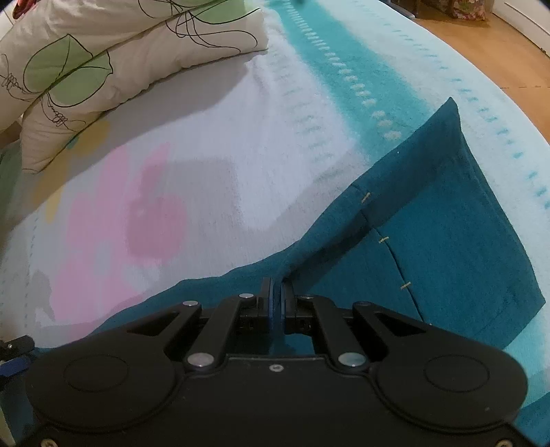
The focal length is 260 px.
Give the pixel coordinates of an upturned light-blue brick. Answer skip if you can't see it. skip
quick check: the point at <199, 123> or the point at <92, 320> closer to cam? The nearer one is the point at <92, 320>.
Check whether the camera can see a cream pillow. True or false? True
